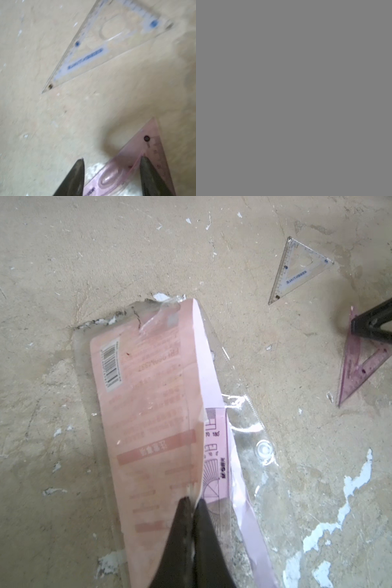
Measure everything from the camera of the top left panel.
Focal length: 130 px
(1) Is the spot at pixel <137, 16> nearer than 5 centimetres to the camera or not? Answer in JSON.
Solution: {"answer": false}
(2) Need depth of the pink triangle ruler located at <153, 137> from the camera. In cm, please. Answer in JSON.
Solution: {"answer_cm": 9.3}
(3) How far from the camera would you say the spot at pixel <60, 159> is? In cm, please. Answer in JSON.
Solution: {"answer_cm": 13.4}
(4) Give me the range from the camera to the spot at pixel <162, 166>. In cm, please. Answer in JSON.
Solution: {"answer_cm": 9.1}
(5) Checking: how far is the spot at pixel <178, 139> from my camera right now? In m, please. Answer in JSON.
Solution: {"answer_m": 0.086}
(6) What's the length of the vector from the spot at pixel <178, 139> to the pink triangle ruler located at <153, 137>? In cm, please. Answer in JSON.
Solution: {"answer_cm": 1.6}
